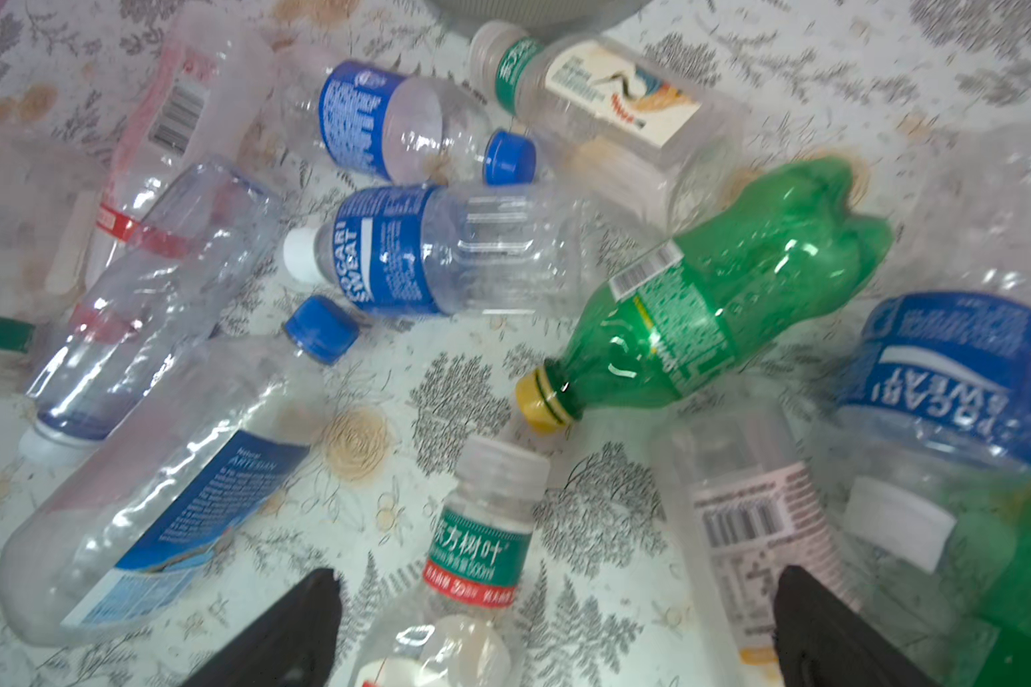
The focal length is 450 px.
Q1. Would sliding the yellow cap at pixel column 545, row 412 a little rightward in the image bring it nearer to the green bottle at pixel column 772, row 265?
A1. yes

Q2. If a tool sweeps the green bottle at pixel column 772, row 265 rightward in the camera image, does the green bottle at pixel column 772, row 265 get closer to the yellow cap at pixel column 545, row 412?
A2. no

